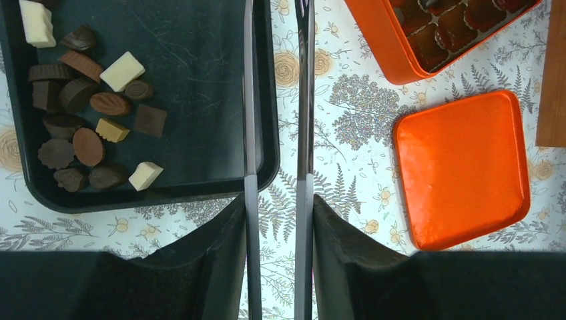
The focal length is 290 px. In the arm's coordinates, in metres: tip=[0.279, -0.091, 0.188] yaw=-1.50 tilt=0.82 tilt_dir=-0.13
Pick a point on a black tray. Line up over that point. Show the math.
Black tray: pixel (181, 36)
Where the gripper would land: (249, 168)
Offset right in the picture: about -0.070 m
Offset up in the picture: about 0.140 m
Picture right, in the arm's axes = (cos(yaw), sin(yaw)) = (cos(-1.50), sin(-1.50)) = (0.071, -0.997)
Picture up, in the arm's axes = (-sin(yaw), cos(yaw)) = (0.997, 0.071)
Move = offset right * picture right + offset up * picture up = -0.070 * (0.071, -0.997) + 0.140 * (0.997, 0.071) = (0.135, 0.080) m
New position = tip + move = (0.279, -0.091) + (0.135, 0.080) = (0.414, -0.011) m
Distance to move = sqrt(0.135^2 + 0.080^2) = 0.157 m
Already lined up (within 0.02 m)? 0.157 >= 0.02, so no
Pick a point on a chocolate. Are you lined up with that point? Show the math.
Chocolate: pixel (55, 153)
Where the gripper would land: (249, 168)
Offset right in the picture: about -0.184 m
Offset up in the picture: about 0.019 m
Picture right, in the arm's axes = (cos(yaw), sin(yaw)) = (cos(-1.50), sin(-1.50)) = (0.071, -0.997)
Picture up, in the arm's axes = (-sin(yaw), cos(yaw)) = (0.997, 0.071)
Move = offset right * picture right + offset up * picture up = -0.184 * (0.071, -0.997) + 0.019 * (0.997, 0.071) = (0.006, 0.185) m
New position = tip + move = (0.279, -0.091) + (0.006, 0.185) = (0.285, 0.094) m
Distance to move = sqrt(0.006^2 + 0.185^2) = 0.185 m
Lined up (within 0.02 m)? 0.185 >= 0.02, so no
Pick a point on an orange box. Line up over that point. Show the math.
Orange box: pixel (458, 140)
Where the gripper would land: (249, 168)
Offset right in the picture: about 0.273 m
Offset up in the picture: about 0.033 m
Picture right, in the arm's axes = (cos(yaw), sin(yaw)) = (cos(-1.50), sin(-1.50)) = (0.071, -0.997)
Picture up, in the arm's axes = (-sin(yaw), cos(yaw)) = (0.997, 0.071)
Move = offset right * picture right + offset up * picture up = 0.273 * (0.071, -0.997) + 0.033 * (0.997, 0.071) = (0.052, -0.270) m
New position = tip + move = (0.279, -0.091) + (0.052, -0.270) = (0.331, -0.361) m
Distance to move = sqrt(0.052^2 + (-0.270)^2) = 0.275 m
Already lined up (within 0.02 m)? 0.275 >= 0.02, so no
